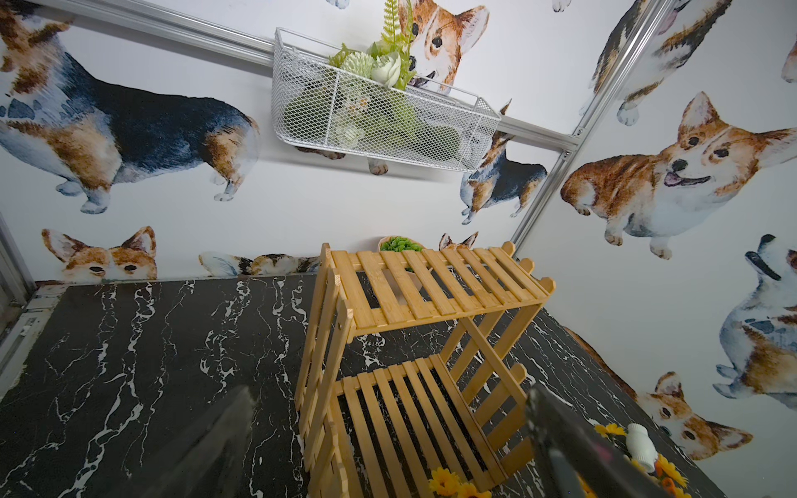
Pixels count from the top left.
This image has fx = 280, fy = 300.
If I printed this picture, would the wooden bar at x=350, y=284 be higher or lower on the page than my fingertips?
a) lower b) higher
b
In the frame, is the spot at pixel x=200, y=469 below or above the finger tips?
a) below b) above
a
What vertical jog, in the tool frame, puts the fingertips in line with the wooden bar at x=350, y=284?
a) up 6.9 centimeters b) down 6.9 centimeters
b
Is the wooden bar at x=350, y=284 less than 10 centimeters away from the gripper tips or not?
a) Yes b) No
b
